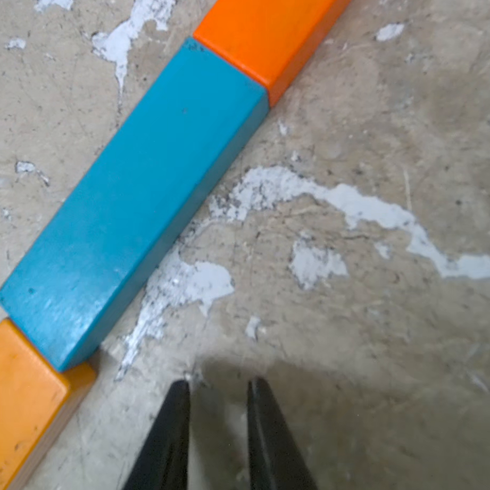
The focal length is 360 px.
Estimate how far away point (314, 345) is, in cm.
9.8
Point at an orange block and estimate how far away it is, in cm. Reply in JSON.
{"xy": [269, 20], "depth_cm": 10.1}
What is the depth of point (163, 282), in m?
0.109
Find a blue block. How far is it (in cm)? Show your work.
Position in the image: (88, 264)
Edge pixels: (31, 341), (233, 67)
Size in the image = √((233 - 31)² + (341 - 67)²) = 340 px
Real size ≈ 8.9 cm
Distance from the camera = focal length · real size / size in the image = 360 · 8.9 / 340 = 9.4 cm
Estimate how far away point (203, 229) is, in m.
0.110
